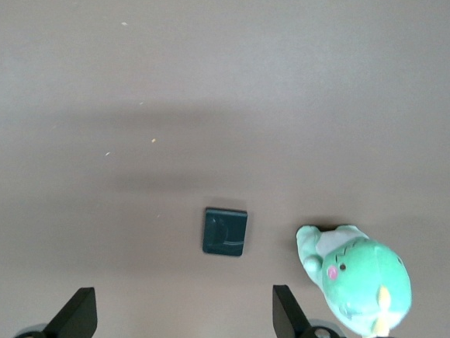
tool tip to the green plush toy at pixel (358, 278)	0.280 m.
